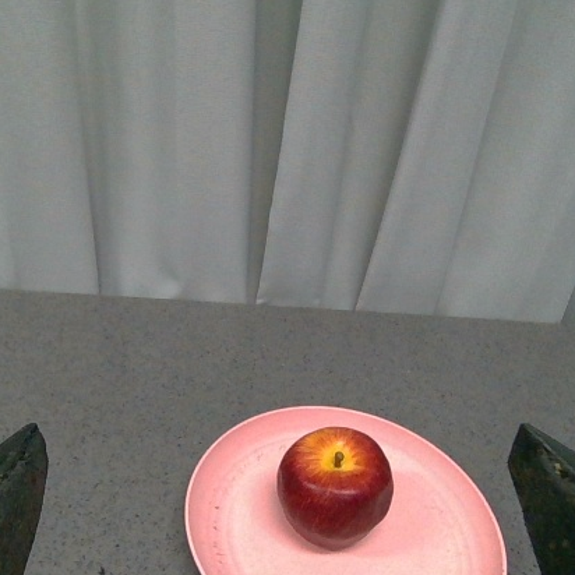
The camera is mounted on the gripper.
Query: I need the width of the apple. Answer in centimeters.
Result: To grasp the apple, the gripper must open about 8.0 centimeters.
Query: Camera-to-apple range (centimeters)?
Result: The image puts the apple at a depth of 37.2 centimeters.
